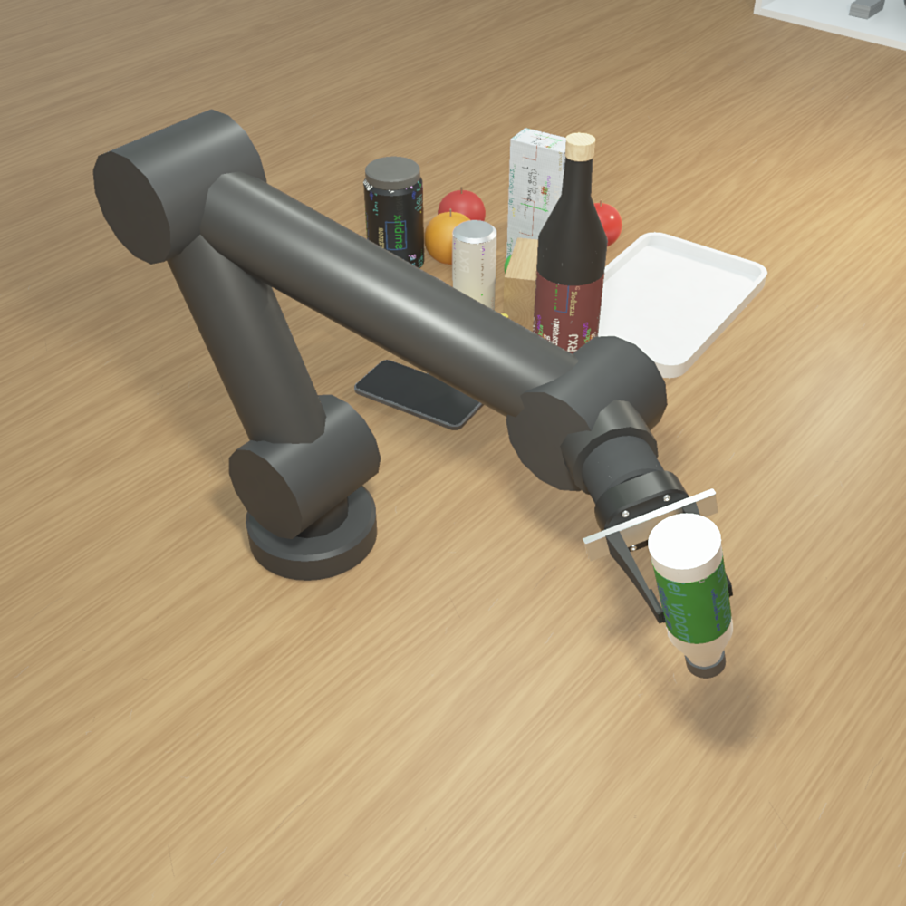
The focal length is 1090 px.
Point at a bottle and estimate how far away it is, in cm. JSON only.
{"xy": [693, 591], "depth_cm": 73.4}
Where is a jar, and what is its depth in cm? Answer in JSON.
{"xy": [395, 207], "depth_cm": 140.8}
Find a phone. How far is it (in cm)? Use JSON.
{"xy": [418, 394], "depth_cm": 126.7}
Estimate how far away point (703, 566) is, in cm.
71.9
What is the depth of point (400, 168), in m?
1.413
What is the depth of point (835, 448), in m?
1.204
